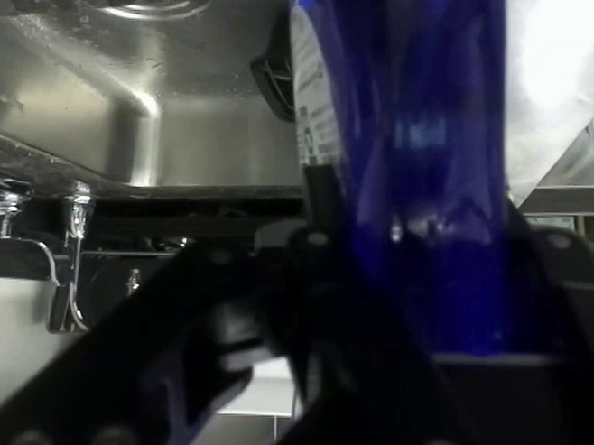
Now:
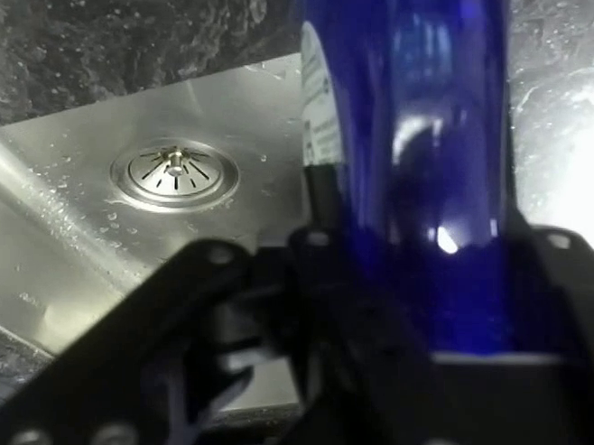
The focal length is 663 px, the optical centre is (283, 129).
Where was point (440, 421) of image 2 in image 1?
on the gripper
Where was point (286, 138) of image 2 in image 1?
out of view
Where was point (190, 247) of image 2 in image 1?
on the gripper
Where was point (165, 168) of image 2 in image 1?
out of view
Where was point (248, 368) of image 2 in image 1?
on the gripper
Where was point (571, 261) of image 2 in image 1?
on the gripper
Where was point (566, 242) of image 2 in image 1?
on the gripper
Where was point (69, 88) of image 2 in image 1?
out of view
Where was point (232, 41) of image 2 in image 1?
out of view
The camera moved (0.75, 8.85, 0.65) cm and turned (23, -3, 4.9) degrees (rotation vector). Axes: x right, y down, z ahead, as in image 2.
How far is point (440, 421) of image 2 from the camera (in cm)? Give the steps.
In image 1: it moves with the camera, so can't triangulate
Depth by eye ≈ 7.3 cm
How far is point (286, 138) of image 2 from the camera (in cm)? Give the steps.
In image 1: out of view, so can't triangulate
Depth by eye ≈ 55.3 cm
